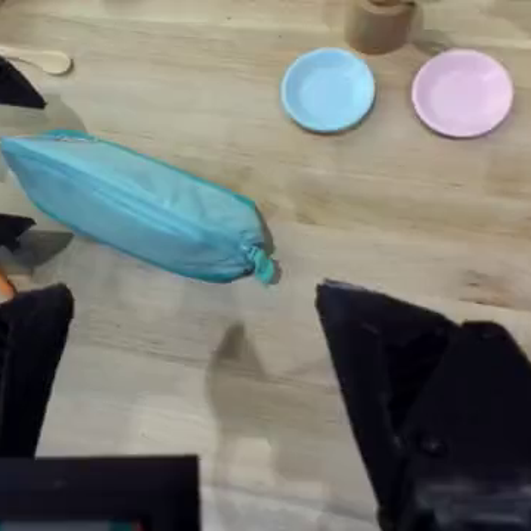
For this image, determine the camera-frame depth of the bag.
39.8 centimeters
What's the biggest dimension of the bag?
22.8 centimeters
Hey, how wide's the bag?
8.3 centimeters
